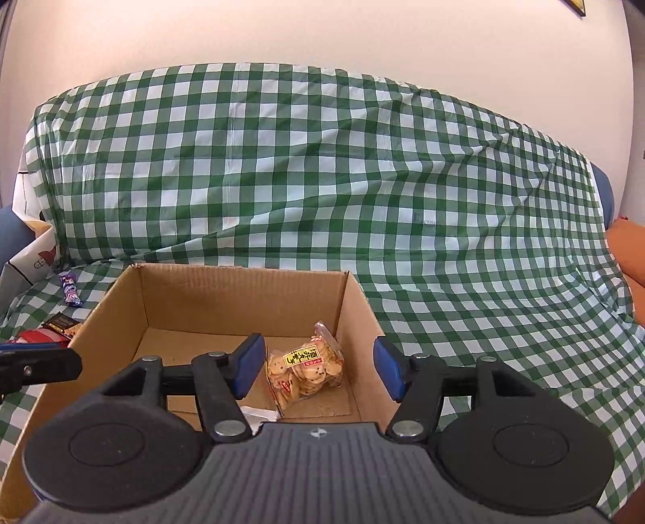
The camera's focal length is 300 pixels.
1. depth of the open cardboard box at pixel (238, 294)
I need it in centimetres. Leave out the unit.
36
2. depth of the purple wrapper at pixel (71, 290)
I need it in centimetres. Leave out the unit.
41
3. Can you estimate how far the purple wrapper at pixel (71, 290) is from the open cardboard box at pixel (238, 294) in centimetres? Leave out the unit.
36
4. How far does the camera sit from pixel (414, 285) in centimetres? Leave out the unit.
60
